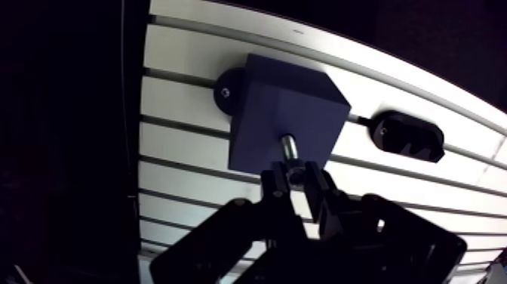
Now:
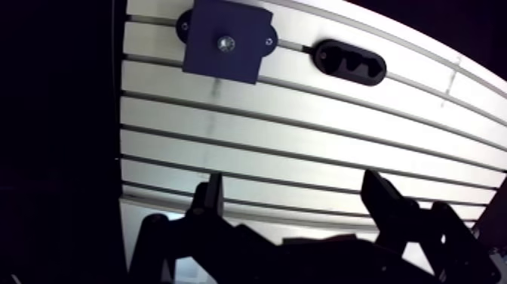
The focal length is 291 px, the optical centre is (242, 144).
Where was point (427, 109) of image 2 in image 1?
[470, 175]
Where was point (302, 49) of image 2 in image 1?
[357, 120]
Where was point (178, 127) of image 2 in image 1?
[208, 196]
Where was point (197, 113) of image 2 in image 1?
[231, 185]
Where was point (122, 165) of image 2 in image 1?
[141, 225]
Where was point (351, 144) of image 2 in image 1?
hidden
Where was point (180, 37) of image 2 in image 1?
[219, 105]
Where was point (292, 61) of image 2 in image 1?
[347, 135]
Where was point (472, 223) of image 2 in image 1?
[487, 264]
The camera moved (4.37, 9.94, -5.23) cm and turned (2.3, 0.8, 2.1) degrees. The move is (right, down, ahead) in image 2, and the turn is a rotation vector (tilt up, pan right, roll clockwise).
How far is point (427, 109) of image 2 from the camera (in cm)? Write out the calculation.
In image 1: (470, 175)
Lens distortion: too large to triangulate
Depth by eye ≈ 37.9 cm
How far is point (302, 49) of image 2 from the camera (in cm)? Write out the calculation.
In image 1: (357, 120)
Lens distortion: too large to triangulate
Depth by eye ≈ 34.4 cm
